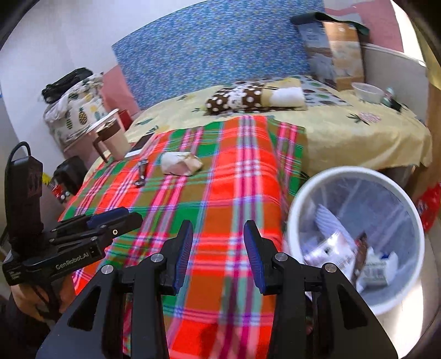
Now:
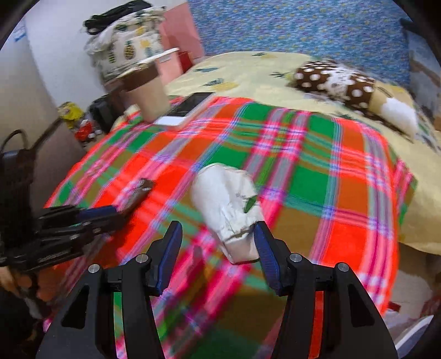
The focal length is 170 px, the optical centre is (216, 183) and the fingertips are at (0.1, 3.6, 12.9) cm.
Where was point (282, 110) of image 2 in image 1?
[192, 127]
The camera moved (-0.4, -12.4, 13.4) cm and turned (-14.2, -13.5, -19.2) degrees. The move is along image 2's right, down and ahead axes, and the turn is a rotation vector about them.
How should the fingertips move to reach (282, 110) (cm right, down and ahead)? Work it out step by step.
Same point in image 1: (192, 127)
Lens distortion: too large to triangulate
Depth ≈ 24.4 cm
Right of the camera ≈ 10.8 cm
Down from the camera ≈ -11.9 cm
From the fingertips = (right, down, depth) - fingertips = (10.8, -11.9, 24.4) - (0.1, 3.6, 12.9) = (10.7, -15.5, 11.5) cm
Between the fingers? no
